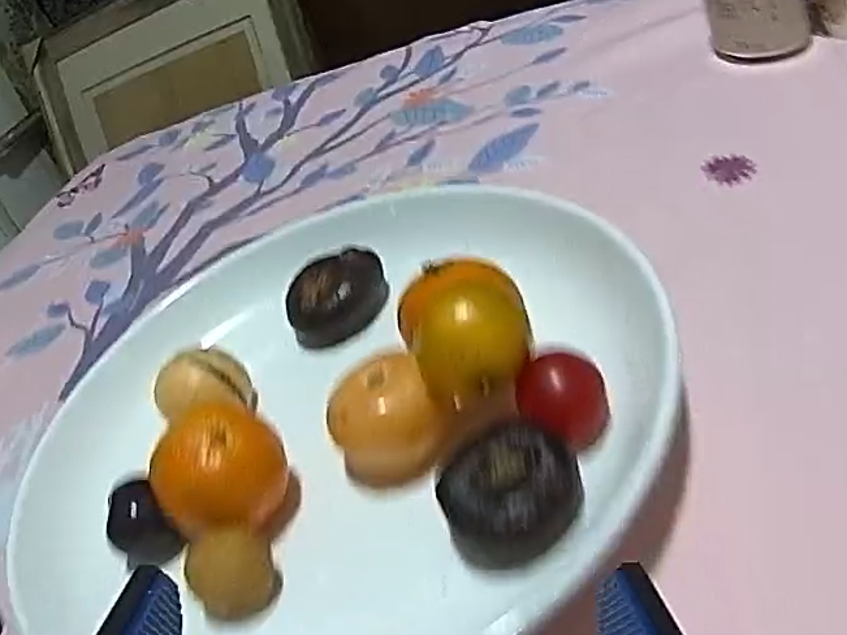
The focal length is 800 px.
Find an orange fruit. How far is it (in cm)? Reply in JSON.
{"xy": [217, 465], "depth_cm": 25.8}
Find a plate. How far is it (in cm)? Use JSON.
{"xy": [384, 617], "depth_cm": 23.2}
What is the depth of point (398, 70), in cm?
59.8
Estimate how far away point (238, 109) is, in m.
0.68
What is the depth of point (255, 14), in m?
1.32
